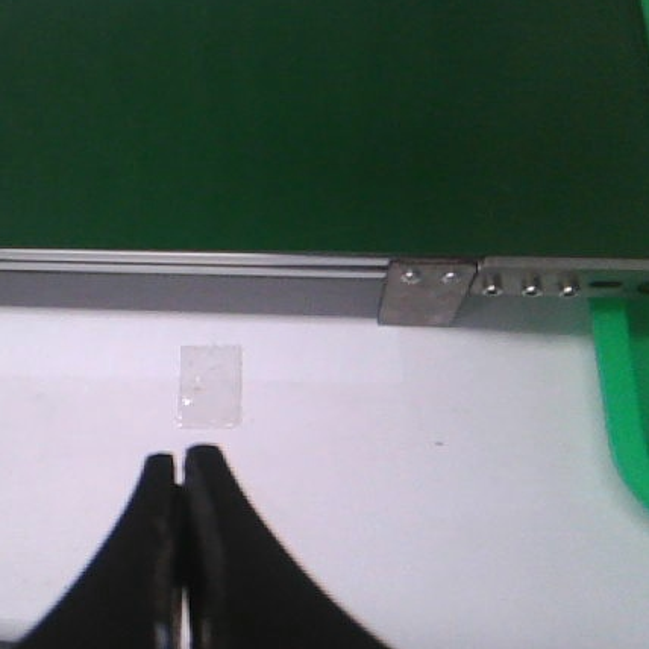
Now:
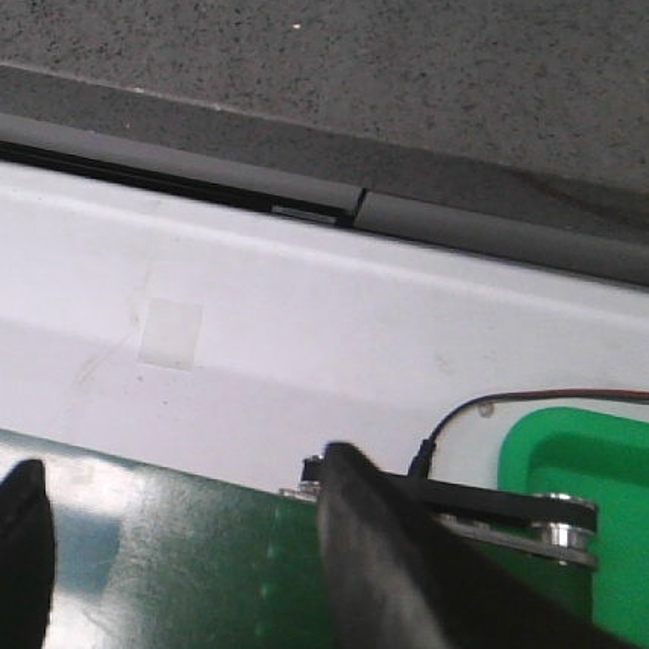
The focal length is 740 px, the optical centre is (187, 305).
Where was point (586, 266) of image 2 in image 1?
out of view
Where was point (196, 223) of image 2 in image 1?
out of view
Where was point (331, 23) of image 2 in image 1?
out of view
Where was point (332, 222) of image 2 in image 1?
out of view
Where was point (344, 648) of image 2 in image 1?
on the gripper
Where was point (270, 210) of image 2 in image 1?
out of view
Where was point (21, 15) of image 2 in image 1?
out of view
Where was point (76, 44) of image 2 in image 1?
out of view
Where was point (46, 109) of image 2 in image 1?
out of view
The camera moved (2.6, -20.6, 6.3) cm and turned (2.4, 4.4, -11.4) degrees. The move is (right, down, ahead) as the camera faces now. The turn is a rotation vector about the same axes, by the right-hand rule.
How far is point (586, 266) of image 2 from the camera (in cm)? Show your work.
Match in image 1: out of view, so can't triangulate
Estimated depth ≈ 41.3 cm
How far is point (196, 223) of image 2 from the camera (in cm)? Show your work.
Match in image 1: out of view, so can't triangulate
Estimated depth ≈ 43.1 cm
